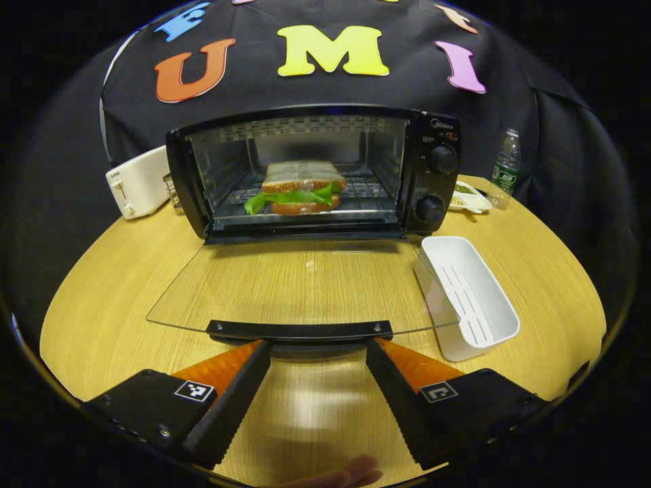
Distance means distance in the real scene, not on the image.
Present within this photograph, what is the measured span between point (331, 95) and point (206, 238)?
1.901 feet

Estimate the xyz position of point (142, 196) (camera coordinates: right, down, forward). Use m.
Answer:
(-0.430, -0.132, 0.363)

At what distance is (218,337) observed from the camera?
15.0 cm

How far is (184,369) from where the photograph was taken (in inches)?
3.14

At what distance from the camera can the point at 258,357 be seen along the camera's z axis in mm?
113

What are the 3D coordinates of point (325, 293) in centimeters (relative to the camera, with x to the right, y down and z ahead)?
(0.0, 6.1, 22.8)

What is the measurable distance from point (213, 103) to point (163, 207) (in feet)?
1.325

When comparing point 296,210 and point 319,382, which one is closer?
point 319,382

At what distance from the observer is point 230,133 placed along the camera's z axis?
9.93 inches

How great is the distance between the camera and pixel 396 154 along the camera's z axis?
0.248 m

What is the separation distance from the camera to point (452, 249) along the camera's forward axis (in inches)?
9.22

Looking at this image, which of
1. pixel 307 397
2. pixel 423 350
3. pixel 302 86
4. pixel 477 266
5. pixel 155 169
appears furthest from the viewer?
pixel 302 86

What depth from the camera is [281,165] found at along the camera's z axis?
0.313m

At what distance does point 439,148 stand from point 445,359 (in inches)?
9.82

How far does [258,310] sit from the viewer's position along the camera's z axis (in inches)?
8.25

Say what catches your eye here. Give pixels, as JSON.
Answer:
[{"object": "worktop", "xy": [114, 291]}]

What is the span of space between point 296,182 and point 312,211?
44mm

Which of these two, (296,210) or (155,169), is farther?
(155,169)
